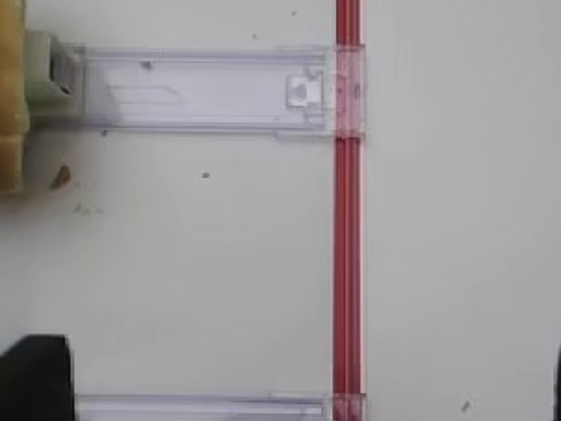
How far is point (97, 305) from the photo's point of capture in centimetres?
35.5

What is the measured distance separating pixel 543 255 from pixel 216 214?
129 mm

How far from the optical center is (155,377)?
0.35m

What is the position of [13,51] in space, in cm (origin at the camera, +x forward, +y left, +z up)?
(28.9, 8.4, 5.1)

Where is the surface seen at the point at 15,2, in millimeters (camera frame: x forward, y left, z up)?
(293, 85, 67)

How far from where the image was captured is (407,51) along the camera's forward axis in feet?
1.21

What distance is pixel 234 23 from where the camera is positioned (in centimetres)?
37.5

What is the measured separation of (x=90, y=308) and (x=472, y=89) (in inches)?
6.88

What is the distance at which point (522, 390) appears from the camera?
1.124 ft

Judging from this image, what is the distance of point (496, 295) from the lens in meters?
0.35

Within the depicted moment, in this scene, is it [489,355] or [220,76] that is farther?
[220,76]

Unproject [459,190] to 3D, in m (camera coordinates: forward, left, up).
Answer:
(0.358, -0.071, 0.008)

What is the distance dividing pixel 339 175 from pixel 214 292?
6.7 centimetres

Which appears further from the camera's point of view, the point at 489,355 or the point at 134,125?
the point at 134,125

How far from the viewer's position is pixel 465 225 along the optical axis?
0.35m

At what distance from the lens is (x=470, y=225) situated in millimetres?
355

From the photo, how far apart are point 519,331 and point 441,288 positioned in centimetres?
3.3

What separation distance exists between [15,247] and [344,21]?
160 mm

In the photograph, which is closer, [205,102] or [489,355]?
[489,355]

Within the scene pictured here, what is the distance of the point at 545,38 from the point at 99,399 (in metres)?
0.23

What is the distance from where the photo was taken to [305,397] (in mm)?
345
